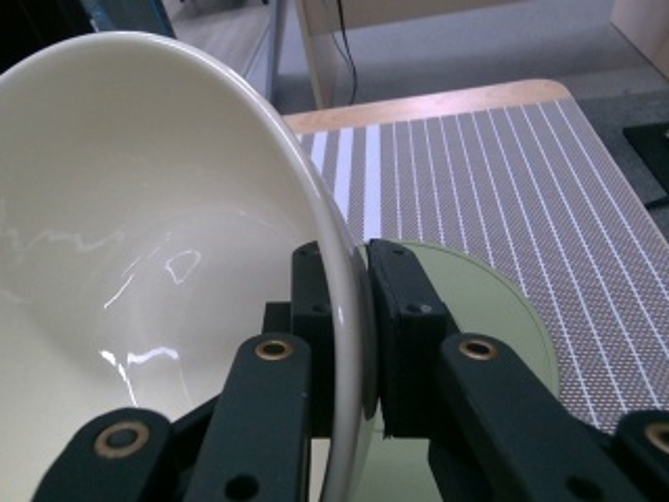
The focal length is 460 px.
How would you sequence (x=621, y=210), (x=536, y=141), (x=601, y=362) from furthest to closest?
1. (x=536, y=141)
2. (x=621, y=210)
3. (x=601, y=362)

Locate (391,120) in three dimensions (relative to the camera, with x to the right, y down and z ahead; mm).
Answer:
(49, -113, 396)

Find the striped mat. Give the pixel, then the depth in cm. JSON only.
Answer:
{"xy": [538, 197], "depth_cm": 29.6}

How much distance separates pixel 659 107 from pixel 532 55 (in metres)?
0.54

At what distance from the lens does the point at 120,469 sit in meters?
0.05

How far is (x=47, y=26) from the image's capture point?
3.854 ft

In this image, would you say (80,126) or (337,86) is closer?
(80,126)

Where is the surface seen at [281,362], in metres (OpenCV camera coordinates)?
(-0.008, 0.017, 0.067)

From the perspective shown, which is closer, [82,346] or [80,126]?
[80,126]

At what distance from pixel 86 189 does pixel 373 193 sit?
0.21m

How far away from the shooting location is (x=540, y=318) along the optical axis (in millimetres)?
229

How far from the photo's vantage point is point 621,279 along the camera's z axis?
243 mm

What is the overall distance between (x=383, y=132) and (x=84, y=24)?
1.30m

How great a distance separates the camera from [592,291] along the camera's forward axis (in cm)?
24.0

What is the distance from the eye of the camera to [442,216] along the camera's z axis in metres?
0.30

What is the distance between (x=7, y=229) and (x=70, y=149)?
0.04 metres

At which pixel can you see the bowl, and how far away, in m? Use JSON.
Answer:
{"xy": [101, 260], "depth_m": 0.170}

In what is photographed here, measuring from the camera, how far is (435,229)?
0.29m

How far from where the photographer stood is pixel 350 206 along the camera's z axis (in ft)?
1.06
